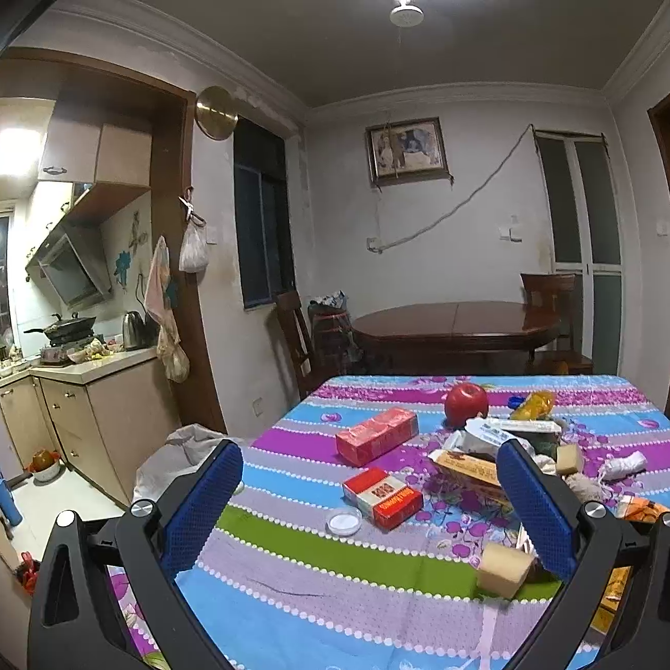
Input: What is the longest measurement of the red box located at (376, 436)?
A) 14 cm
B) 20 cm
C) 10 cm
Output: A
Input: I'm trying to tell which is farther from the camera, the red apple or the small white lid located at (345, 519).
A) the small white lid
B) the red apple
Output: B
Input: Camera distance of the red box located at (376, 436)?
A) 17 cm
B) 33 cm
C) 23 cm
D) 47 cm
Output: D
